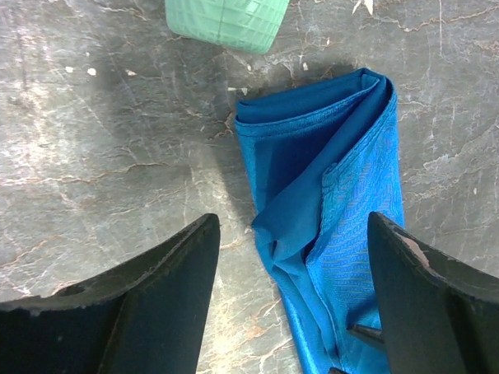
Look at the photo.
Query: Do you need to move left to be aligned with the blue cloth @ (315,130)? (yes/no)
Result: no
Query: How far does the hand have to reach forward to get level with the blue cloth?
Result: 40 mm
